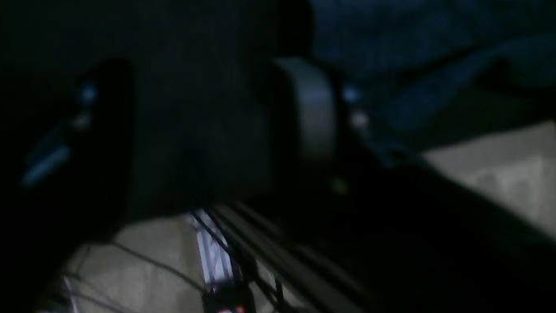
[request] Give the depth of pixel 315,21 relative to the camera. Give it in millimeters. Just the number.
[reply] 172
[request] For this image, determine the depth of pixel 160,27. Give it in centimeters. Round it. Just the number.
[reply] 16
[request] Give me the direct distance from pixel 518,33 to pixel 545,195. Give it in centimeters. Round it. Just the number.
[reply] 120
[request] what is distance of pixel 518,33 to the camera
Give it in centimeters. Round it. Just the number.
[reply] 22
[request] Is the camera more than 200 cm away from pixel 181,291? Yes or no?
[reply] no
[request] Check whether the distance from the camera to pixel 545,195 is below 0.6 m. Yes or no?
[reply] no
